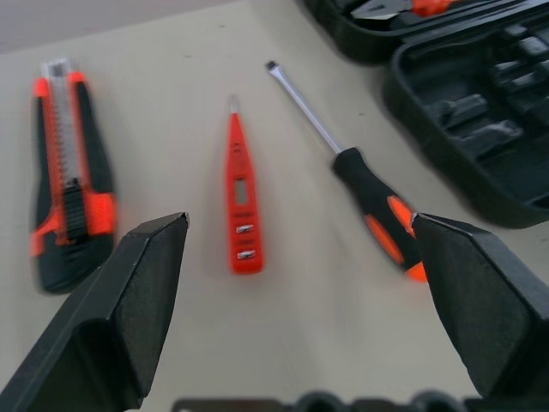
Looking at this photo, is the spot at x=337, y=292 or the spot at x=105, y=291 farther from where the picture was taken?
the spot at x=337, y=292

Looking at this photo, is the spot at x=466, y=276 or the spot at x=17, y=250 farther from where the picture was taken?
the spot at x=17, y=250

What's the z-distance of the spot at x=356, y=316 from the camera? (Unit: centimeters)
17.4 centimeters

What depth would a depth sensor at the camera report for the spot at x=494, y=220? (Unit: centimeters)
19.6 centimeters

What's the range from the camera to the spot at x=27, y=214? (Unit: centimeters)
18.3 centimeters

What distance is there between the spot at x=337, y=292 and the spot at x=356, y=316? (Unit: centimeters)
1.5 centimeters

